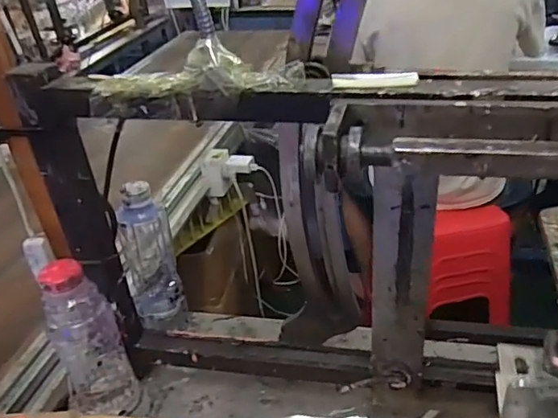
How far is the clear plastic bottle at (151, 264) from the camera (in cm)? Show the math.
Opposite edges: (131, 181), (165, 329)
Physical size ≈ 17.6 cm
Apparent size = √((165 - 131)² + (329 - 181)²) = 152 px
Focal length ≈ 520 px
Depth = focal length × physical size / apparent size = 520 × 17.6 / 152 = 60.2 cm
